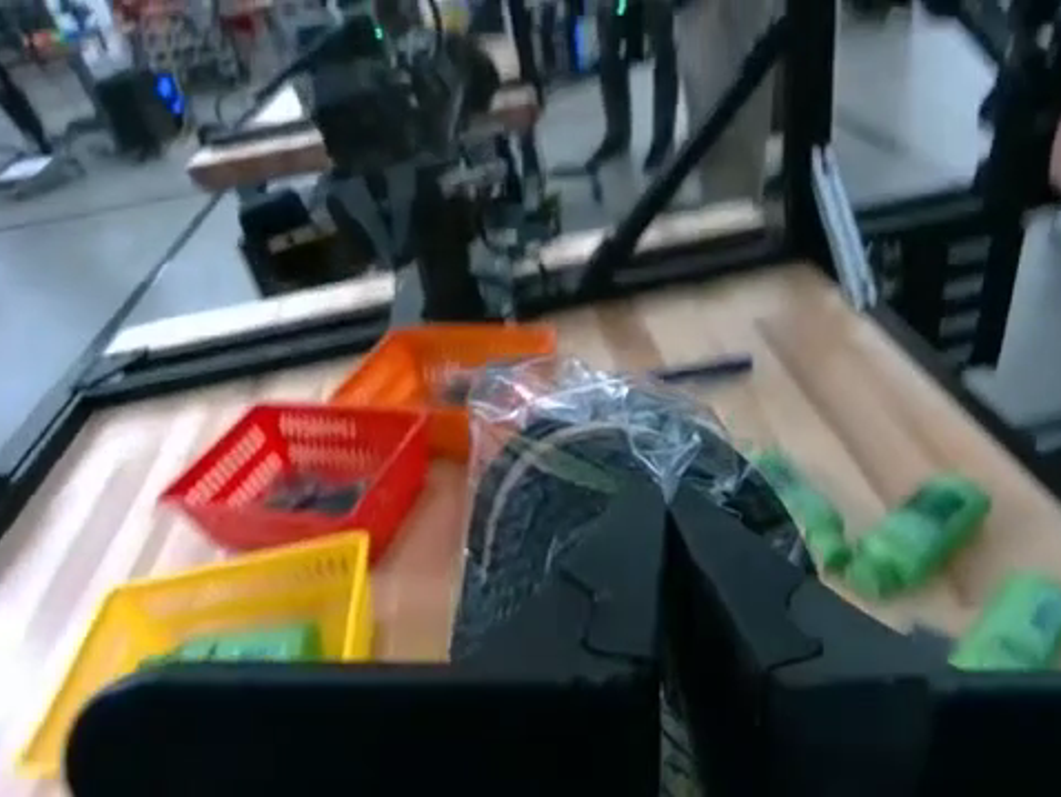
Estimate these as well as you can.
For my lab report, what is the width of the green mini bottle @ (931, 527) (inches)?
About 1.7 in.
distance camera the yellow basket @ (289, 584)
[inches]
About 19.1 in.
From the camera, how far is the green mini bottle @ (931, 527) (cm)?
About 45.9 cm.
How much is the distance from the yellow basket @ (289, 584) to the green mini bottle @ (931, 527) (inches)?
About 16.8 in.
